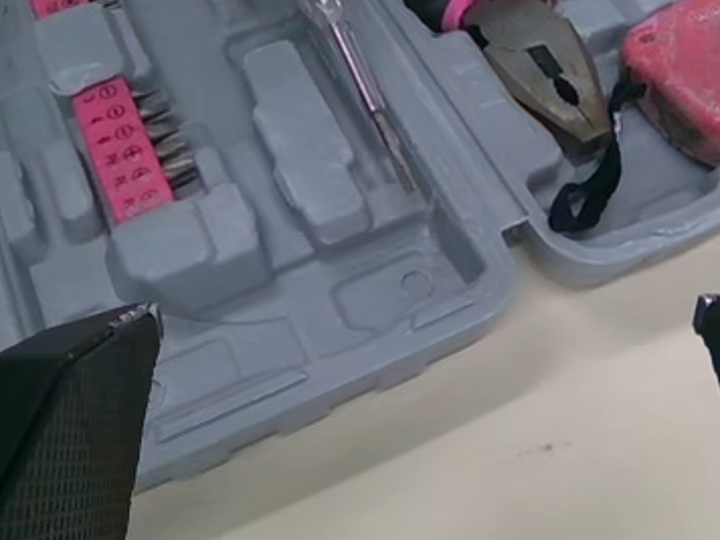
i need the depth for pixel (235, 124)
No need to be exact. roughly 223 mm
Do you think pixel (318, 296) or pixel (417, 1) is closer to the camera? pixel (318, 296)
Please tell me the depth of pixel (541, 138) as seen from the camera. No need to be exact. roughly 210 mm
How much larger is the depth of pixel (413, 55) than that of pixel (488, 377)? No need to be exact. roughly 31 mm
For this image, determine the depth of pixel (100, 255). No need to be exact. roughly 202 mm
How far apart are pixel (417, 1) and pixel (413, 55) in real space, point to point? No need to be exact. roughly 23 mm
Find the real distance, not the image one, between pixel (235, 124) and pixel (488, 377). No need to be exact. roughly 99 mm
